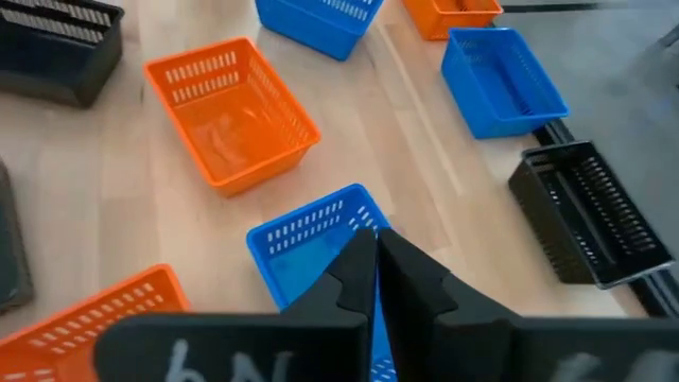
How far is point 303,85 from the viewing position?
42.5 cm

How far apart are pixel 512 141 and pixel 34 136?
21.08 inches

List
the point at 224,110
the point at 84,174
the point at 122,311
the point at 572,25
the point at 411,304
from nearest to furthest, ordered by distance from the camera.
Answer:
the point at 411,304 → the point at 122,311 → the point at 84,174 → the point at 224,110 → the point at 572,25

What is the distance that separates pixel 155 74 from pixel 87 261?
182mm

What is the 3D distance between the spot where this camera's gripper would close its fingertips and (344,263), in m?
0.030

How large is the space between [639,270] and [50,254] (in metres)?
0.552

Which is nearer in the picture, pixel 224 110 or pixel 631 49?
pixel 224 110

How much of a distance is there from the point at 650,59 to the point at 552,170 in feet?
8.106

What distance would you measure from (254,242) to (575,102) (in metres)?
2.060

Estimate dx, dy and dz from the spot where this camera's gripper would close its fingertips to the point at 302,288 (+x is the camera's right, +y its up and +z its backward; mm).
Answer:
(-43, -68, -203)

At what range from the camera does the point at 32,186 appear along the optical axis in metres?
0.304

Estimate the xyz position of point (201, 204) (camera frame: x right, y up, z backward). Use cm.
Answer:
(-13.2, -1.1, -32.9)

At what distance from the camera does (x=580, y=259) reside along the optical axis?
0.340 m

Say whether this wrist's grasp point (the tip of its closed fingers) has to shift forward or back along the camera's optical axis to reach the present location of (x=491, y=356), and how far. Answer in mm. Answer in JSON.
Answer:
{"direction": "back", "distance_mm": 69}

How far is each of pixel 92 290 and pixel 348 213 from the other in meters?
0.224

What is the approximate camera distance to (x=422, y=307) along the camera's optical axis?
6.3cm

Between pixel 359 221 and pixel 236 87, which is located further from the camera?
pixel 236 87

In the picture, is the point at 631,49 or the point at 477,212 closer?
the point at 477,212

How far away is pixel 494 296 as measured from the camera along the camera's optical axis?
34.4 centimetres

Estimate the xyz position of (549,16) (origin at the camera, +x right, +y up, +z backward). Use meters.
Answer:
(1.295, 1.086, -2.107)

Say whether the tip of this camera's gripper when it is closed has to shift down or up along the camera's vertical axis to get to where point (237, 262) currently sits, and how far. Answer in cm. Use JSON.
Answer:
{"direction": "down", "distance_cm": 4.5}

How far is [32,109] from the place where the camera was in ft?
1.105

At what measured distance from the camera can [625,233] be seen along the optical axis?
1.264 ft

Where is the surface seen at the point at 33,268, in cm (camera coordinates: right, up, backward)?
(-24.5, -6.1, -27.4)

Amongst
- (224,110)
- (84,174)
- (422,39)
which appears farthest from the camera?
(422,39)

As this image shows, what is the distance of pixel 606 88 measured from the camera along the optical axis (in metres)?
1.887

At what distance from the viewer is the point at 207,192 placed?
1.099 feet
